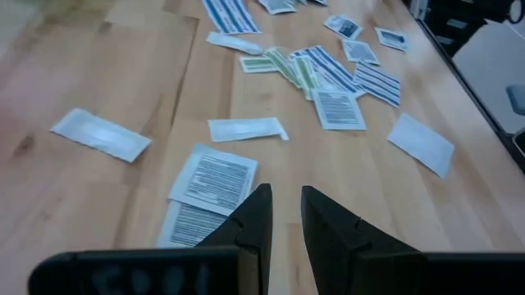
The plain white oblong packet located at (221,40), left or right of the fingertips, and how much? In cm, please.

The left/right gap between the gripper fingers and the plain white oblong packet located at (221,40) measures 5.7 cm left.

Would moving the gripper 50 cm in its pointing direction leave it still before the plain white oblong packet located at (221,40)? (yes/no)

No

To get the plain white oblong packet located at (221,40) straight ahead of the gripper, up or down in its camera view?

In the camera picture, the jaws need to travel toward the plain white oblong packet located at (221,40) by going up.

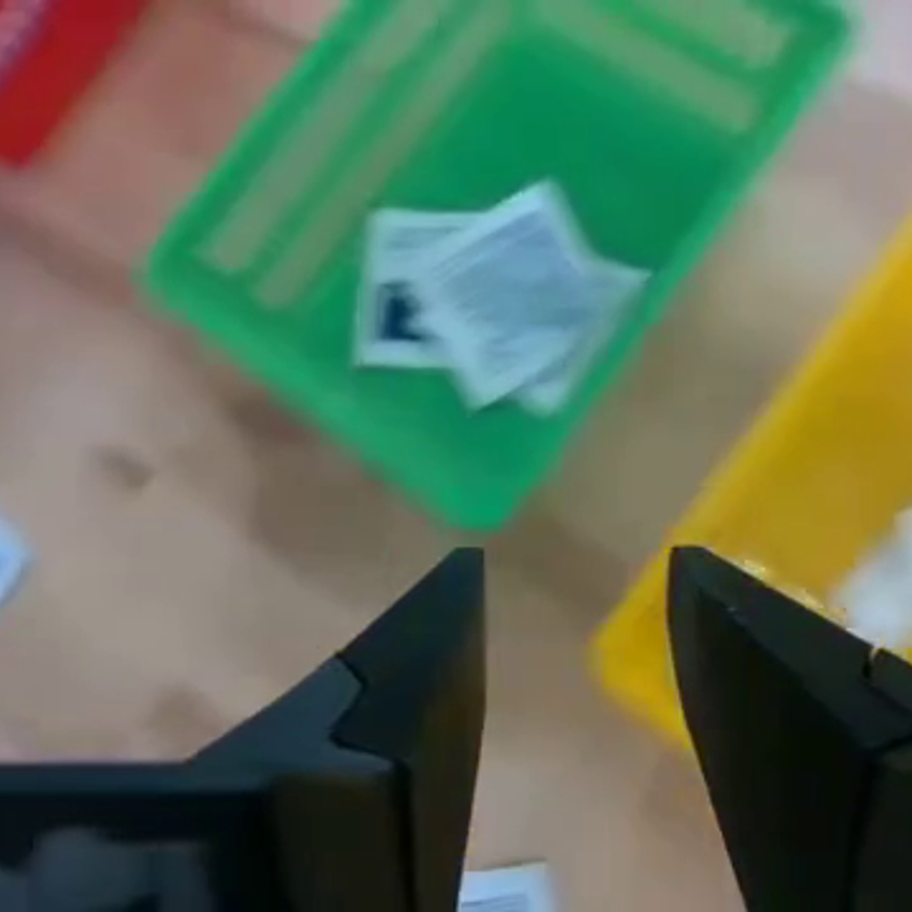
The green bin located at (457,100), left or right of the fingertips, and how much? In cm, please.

The left/right gap between the gripper fingers and the green bin measures 2.9 cm left.

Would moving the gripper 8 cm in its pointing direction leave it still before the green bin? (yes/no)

Yes

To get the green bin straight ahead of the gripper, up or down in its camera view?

In the camera picture, the jaws need to travel toward the green bin by going up.

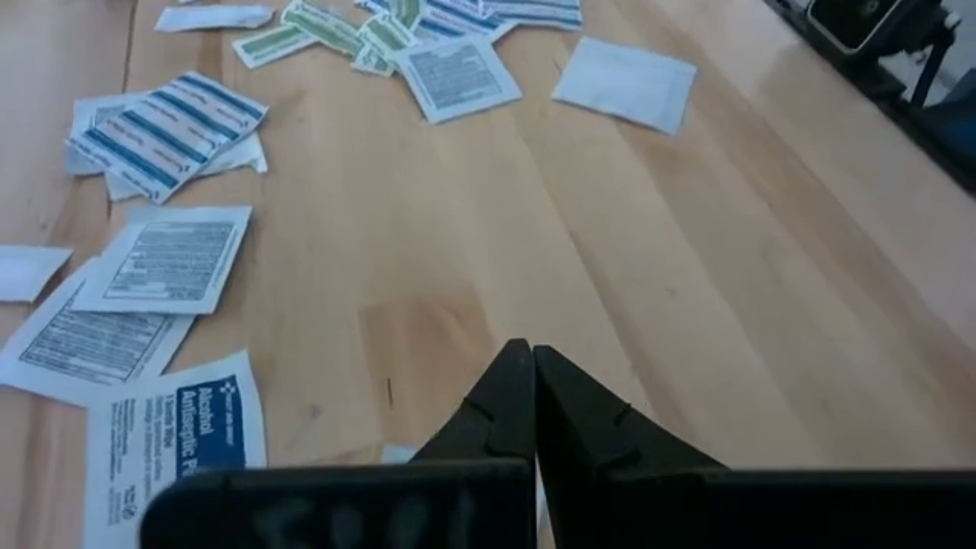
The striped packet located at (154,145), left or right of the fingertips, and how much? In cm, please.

The left/right gap between the gripper fingers and the striped packet located at (154,145) measures 15.6 cm left.

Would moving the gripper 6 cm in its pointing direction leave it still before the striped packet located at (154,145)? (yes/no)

Yes

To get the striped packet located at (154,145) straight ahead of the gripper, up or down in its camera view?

In the camera picture, the jaws need to travel toward the striped packet located at (154,145) by going up.

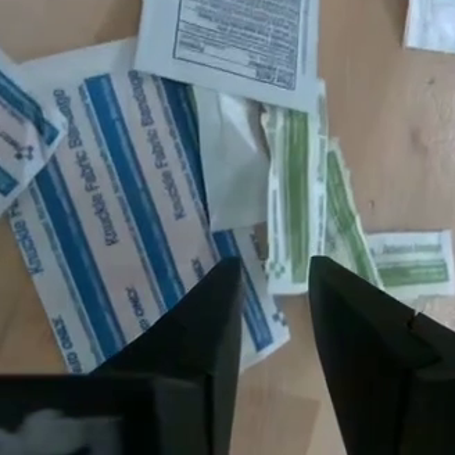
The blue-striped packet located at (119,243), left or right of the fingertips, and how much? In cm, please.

The left/right gap between the gripper fingers and the blue-striped packet located at (119,243) measures 4.0 cm left.

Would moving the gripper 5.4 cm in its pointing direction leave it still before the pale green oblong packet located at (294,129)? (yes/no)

No

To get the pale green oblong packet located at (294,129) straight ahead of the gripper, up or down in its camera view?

In the camera picture, the jaws need to travel toward the pale green oblong packet located at (294,129) by going up.

